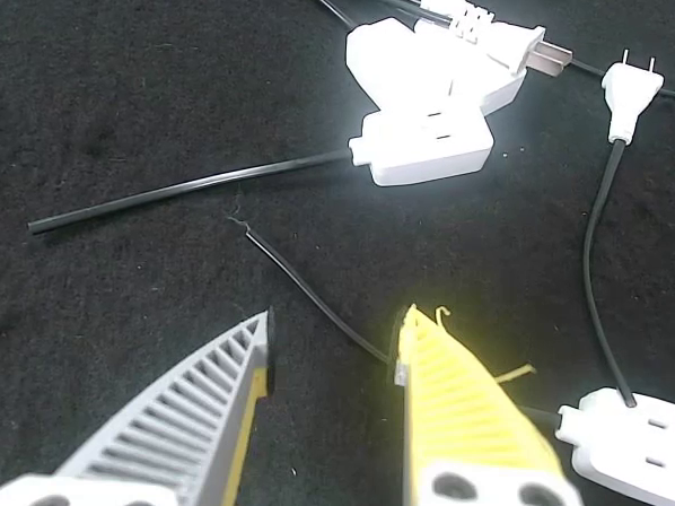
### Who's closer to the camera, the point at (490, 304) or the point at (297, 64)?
The point at (490, 304).

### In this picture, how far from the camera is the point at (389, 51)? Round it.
Approximately 0.23 m.

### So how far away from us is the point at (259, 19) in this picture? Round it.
Approximately 0.26 m.

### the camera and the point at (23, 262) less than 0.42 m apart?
Yes.

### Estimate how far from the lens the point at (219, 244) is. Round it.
Approximately 0.20 m.

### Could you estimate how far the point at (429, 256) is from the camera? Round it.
Approximately 0.21 m.

